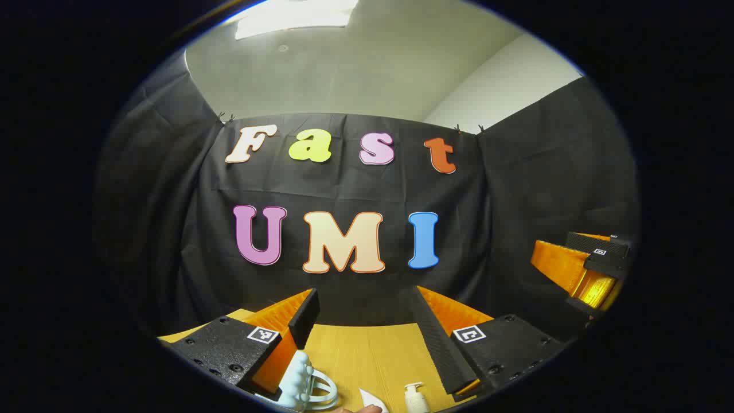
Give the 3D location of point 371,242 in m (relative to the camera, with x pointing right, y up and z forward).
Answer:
(0.023, -0.153, 0.745)

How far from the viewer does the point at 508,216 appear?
2.465 feet

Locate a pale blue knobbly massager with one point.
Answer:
(304, 384)

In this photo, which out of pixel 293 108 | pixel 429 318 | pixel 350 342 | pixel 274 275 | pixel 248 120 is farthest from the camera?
pixel 293 108

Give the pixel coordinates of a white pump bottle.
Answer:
(416, 397)

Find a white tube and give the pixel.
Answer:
(373, 399)

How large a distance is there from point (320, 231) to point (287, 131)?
67.2cm

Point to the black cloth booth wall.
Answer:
(344, 183)

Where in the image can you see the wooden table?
(367, 355)

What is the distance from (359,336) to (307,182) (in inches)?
31.29

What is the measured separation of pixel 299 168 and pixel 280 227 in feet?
1.081

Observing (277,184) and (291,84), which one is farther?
(291,84)

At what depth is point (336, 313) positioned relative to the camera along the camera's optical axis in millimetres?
693

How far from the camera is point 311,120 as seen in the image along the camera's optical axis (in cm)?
92.3

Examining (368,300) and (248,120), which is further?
(248,120)

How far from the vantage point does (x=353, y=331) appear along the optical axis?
24.39 inches

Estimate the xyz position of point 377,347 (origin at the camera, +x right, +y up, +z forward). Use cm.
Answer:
(3.9, -57.4, 49.6)

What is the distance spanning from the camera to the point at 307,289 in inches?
27.51

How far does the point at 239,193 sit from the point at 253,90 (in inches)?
87.49

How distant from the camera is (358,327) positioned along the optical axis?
665 mm

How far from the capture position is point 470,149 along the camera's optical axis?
3.169 feet

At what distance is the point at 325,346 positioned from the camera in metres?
0.486
